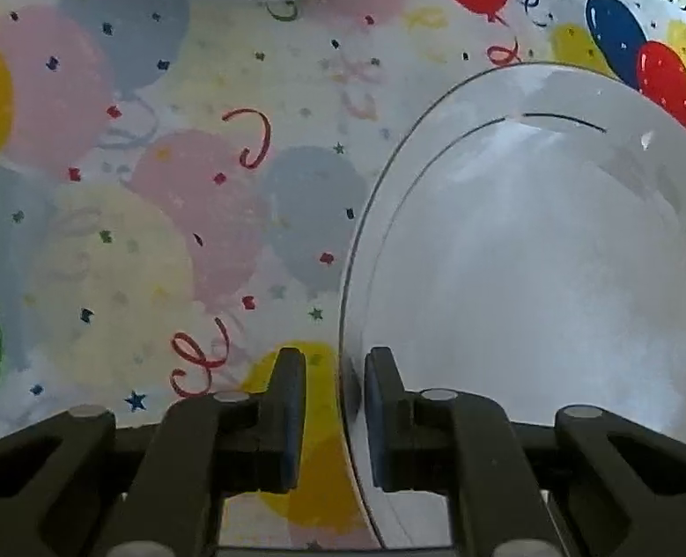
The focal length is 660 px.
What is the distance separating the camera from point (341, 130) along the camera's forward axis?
8.30 inches

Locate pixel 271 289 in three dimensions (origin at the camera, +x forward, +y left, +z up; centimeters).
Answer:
(19.2, 2.1, -0.3)

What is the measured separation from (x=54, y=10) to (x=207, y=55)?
0.052 metres

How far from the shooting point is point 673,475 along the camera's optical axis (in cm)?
8.0

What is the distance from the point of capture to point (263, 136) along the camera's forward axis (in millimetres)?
200

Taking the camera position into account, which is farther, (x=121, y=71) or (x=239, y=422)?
(x=121, y=71)

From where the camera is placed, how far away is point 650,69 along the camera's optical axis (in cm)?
28.6

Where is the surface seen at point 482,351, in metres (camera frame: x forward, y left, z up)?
(0.197, -0.042, -0.023)

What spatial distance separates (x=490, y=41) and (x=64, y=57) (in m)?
0.160

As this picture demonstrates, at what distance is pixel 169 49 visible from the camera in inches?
7.55

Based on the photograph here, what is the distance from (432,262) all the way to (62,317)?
0.347ft

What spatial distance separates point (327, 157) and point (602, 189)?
0.097m

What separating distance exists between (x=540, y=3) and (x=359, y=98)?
11.1cm

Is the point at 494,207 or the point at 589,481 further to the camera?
the point at 494,207

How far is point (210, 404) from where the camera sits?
9.8cm

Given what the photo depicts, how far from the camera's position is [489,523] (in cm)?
6.9

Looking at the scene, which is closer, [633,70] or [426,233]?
[426,233]

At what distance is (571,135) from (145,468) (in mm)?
182

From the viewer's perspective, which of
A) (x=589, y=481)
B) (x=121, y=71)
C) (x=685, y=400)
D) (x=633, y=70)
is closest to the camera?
(x=589, y=481)

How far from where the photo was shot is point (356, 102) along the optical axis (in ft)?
0.705

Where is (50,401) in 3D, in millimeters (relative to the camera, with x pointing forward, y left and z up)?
(160, 76, -34)

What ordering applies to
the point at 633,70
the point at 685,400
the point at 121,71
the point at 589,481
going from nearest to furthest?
1. the point at 589,481
2. the point at 121,71
3. the point at 685,400
4. the point at 633,70

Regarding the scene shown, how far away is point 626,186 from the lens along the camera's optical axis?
221 millimetres
